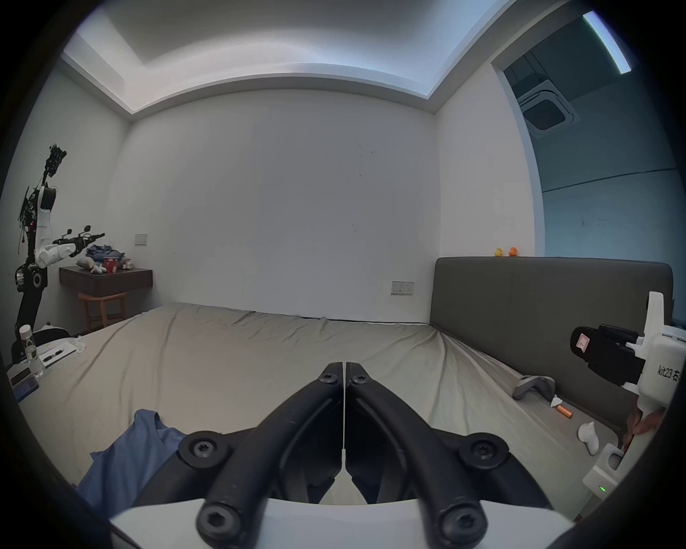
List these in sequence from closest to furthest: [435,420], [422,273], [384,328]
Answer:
1. [435,420]
2. [384,328]
3. [422,273]

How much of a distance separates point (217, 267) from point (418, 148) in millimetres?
1774

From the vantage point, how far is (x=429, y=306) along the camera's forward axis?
1.466 metres

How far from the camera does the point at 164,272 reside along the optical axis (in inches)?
47.08

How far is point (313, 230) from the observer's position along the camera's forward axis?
1.325 metres

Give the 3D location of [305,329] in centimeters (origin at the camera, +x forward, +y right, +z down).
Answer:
(113.2, -21.7, 30.8)

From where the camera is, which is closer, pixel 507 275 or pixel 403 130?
pixel 507 275

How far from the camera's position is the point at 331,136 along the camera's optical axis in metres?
1.278

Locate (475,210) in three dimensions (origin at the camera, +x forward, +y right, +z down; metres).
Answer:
(1.035, 0.803, -0.395)

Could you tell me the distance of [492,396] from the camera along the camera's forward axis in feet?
1.601

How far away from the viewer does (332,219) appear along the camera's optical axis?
133.4cm

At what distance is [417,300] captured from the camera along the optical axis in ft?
4.760

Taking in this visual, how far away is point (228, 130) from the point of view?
1162 millimetres

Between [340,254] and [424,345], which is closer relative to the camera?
[424,345]

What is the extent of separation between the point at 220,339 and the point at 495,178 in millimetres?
1644

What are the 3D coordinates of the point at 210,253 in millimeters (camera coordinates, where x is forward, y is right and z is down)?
(1243, -945, -155)

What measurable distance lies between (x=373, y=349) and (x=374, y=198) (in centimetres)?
99.5

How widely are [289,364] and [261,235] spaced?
35.69 inches

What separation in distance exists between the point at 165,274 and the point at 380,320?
5.636ft

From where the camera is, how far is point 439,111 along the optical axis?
1267 millimetres

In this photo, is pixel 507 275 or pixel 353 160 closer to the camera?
pixel 507 275

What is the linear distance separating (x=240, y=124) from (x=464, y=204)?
1.754 meters

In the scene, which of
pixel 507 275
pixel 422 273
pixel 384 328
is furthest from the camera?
pixel 422 273
